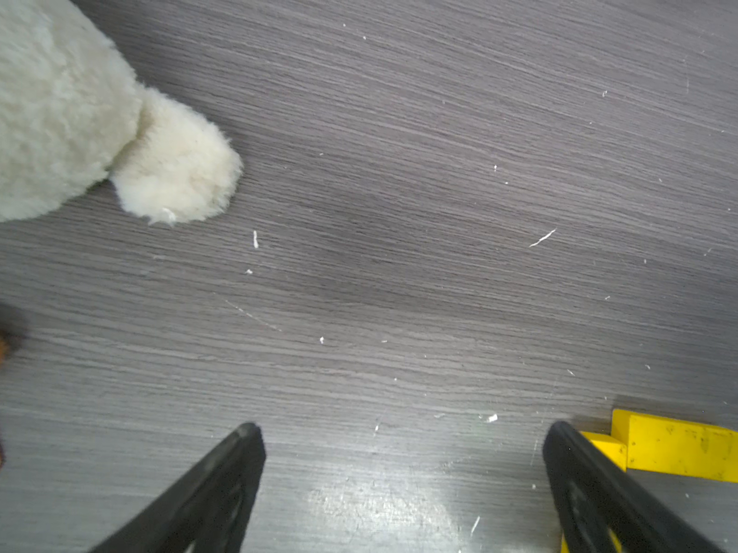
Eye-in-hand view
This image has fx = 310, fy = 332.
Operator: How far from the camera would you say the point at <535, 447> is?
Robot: 0.190 m.
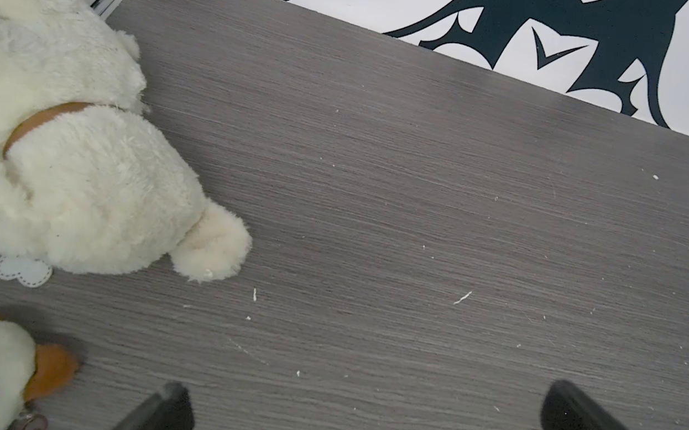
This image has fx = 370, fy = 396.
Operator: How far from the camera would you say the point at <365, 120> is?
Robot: 0.438 m.
